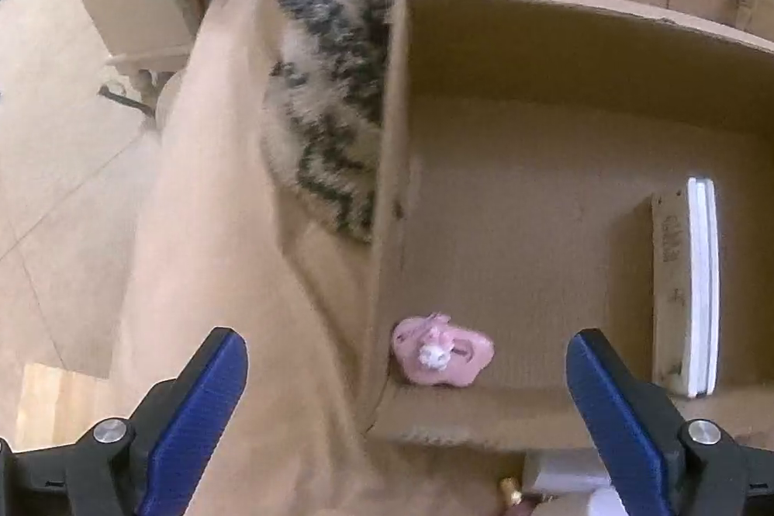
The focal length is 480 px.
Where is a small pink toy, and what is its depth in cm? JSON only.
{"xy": [435, 351], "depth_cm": 24.4}
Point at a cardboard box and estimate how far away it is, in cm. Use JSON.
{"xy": [543, 106], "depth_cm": 29.2}
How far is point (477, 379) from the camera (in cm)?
25.5
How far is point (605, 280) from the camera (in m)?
0.269
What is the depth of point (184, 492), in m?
0.070
